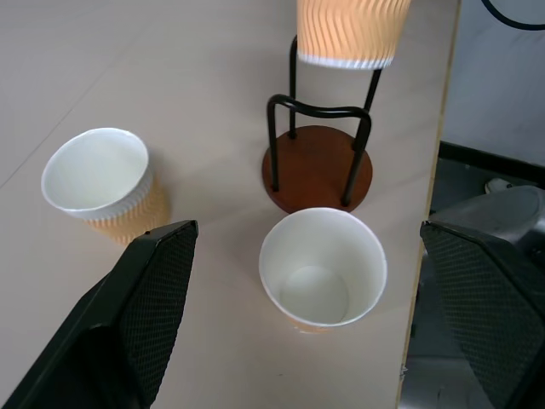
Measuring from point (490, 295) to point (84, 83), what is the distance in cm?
47.8

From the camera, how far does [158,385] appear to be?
0.07 m

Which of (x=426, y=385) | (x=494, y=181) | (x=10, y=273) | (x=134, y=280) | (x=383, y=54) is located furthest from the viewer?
(x=494, y=181)

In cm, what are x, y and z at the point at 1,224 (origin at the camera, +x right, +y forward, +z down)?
(-26.3, 32.2, 1.7)

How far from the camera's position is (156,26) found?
46.4 centimetres

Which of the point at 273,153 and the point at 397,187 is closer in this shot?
the point at 273,153

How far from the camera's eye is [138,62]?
429 mm

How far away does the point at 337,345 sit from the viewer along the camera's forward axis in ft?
0.86

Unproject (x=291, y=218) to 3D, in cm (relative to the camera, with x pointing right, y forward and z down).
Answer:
(1.3, 22.0, 0.8)

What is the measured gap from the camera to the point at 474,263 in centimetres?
7.8

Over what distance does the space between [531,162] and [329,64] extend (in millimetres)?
1127

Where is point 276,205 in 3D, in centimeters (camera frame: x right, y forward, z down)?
(0.4, 31.5, -0.1)

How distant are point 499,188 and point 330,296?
104.6 centimetres

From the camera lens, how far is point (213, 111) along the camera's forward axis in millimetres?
379

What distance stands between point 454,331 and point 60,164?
0.27 meters

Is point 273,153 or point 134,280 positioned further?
point 273,153

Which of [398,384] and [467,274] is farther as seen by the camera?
[398,384]

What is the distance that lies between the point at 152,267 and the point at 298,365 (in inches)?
8.63

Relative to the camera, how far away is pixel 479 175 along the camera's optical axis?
111.6 centimetres

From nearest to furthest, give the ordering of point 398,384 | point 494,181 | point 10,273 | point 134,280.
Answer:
point 134,280, point 398,384, point 10,273, point 494,181

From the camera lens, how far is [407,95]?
1.237 ft

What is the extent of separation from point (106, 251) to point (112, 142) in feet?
0.33

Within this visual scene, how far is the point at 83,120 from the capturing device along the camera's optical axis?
384 mm
